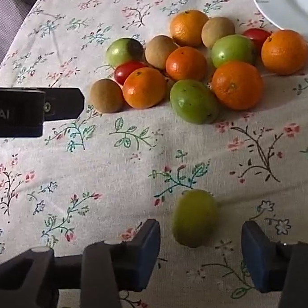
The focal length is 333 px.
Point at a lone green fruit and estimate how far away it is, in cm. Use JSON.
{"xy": [195, 218], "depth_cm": 17.2}
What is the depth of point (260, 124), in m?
0.212
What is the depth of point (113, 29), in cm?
33.1
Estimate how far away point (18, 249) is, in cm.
21.2
